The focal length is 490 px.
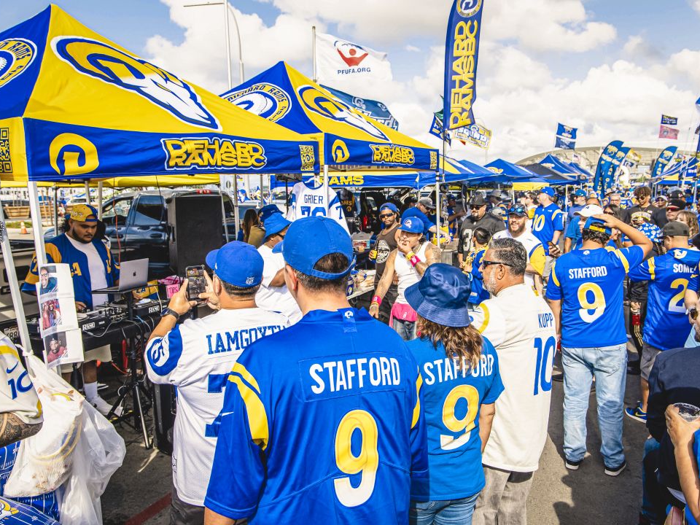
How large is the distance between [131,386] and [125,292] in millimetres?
931

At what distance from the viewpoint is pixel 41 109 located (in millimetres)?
3666

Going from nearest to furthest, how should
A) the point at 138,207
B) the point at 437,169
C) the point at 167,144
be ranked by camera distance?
the point at 167,144 → the point at 437,169 → the point at 138,207

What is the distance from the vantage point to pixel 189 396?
7.65 feet

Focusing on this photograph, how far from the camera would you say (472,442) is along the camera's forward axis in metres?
2.17

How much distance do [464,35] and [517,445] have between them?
6928 millimetres

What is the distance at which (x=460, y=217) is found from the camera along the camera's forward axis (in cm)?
1383

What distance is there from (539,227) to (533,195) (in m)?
1.52

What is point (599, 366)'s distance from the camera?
149 inches

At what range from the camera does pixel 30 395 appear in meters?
1.74

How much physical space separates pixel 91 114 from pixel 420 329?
3216 mm

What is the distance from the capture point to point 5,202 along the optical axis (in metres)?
26.5

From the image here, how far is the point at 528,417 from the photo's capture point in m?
2.57

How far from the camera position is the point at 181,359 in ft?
7.39

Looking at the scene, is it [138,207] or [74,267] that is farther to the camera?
[138,207]

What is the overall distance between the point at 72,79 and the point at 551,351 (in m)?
4.24

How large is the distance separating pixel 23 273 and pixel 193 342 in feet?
19.7

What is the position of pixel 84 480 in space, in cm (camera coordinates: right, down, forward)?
(-136, 112, 262)

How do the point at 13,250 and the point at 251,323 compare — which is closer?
the point at 251,323

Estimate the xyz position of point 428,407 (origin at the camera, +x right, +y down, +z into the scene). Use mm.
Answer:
(336, 620, 2065)

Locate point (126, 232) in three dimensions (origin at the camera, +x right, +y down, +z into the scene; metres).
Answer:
(-5.03, -0.67, 11.46)

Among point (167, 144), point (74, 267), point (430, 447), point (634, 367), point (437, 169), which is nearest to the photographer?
point (430, 447)

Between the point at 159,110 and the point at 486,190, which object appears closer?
the point at 159,110
